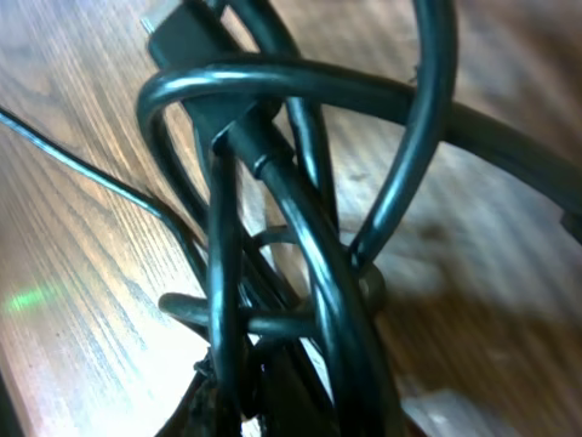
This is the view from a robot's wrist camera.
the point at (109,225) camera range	0.156 m
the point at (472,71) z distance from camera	0.082 m
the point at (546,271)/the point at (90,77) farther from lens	the point at (90,77)
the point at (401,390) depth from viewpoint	0.101 m
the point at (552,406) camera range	0.084 m
